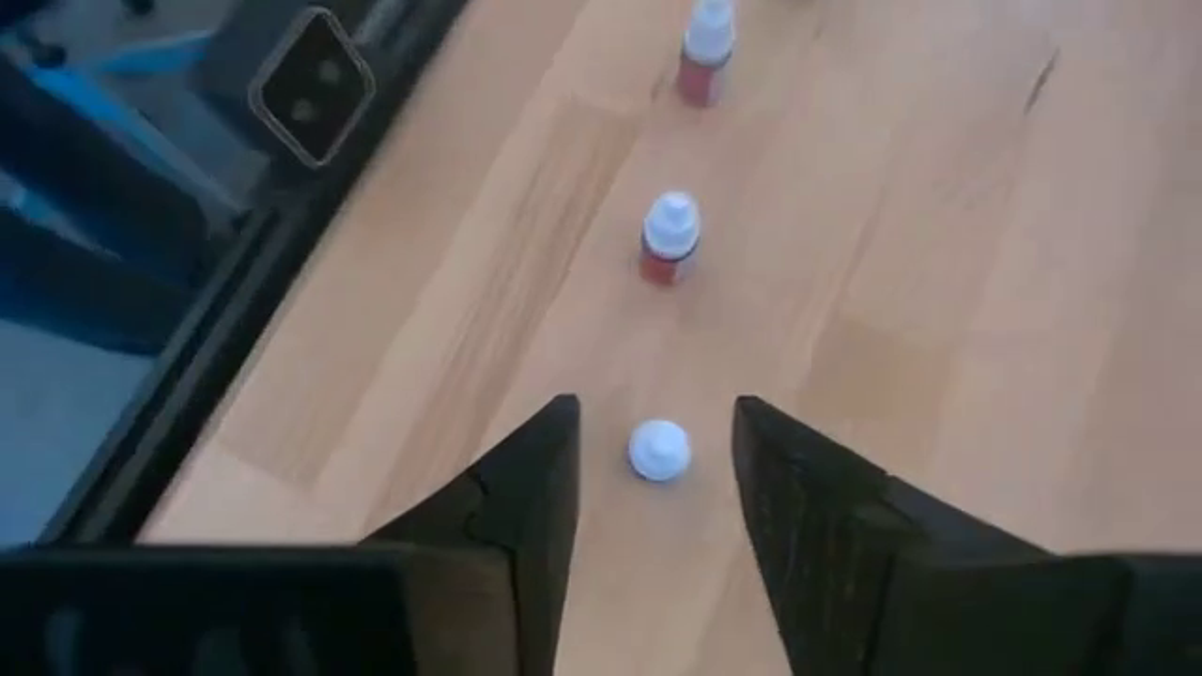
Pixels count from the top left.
| required jaw opening for the small bottle at pixel (673, 222) (cm) | 1.7 |
